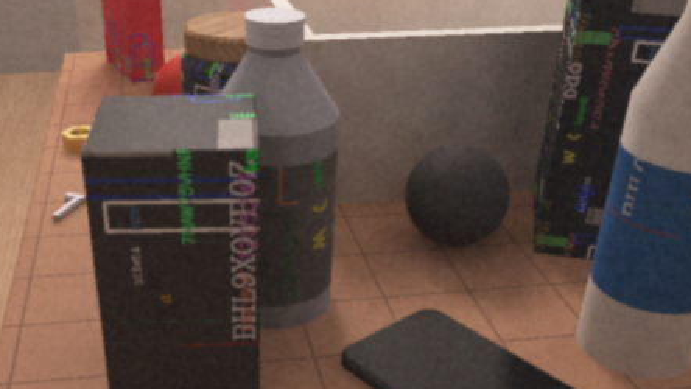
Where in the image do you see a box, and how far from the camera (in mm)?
(598,86), 500 mm

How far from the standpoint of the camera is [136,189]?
338 millimetres

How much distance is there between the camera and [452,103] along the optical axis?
23.34 inches

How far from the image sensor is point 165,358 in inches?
14.82

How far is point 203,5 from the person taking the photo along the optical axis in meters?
1.277

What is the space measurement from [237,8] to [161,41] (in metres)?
0.086

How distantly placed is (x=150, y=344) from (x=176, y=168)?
0.294ft

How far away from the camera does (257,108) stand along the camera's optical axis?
411 millimetres

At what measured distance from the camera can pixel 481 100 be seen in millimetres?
597

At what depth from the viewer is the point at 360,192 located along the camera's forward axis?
0.606m

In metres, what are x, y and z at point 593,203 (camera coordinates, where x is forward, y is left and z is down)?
(0.530, -0.153, 0.006)

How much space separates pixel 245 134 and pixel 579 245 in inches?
10.92

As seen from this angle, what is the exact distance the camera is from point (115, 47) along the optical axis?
86.0 cm

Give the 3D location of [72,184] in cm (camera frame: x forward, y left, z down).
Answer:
(61.5, 20.7, -0.8)

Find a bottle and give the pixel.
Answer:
(290,167)
